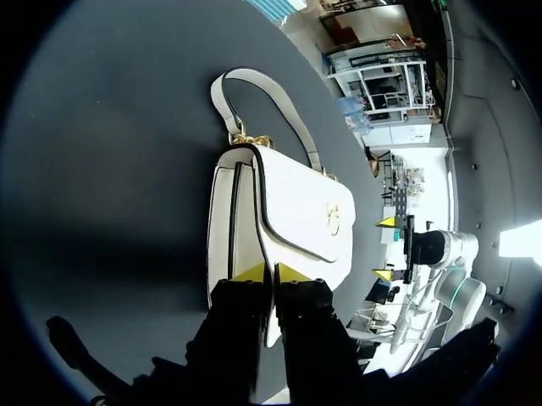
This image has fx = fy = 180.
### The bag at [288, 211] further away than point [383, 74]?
no

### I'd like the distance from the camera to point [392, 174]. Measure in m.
about 4.103 m

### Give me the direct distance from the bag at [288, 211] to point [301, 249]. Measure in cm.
about 3.1 cm

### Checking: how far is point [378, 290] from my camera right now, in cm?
about 318.4 cm

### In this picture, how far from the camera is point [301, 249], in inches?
about 4.9 in

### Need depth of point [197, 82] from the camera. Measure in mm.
about 121 mm

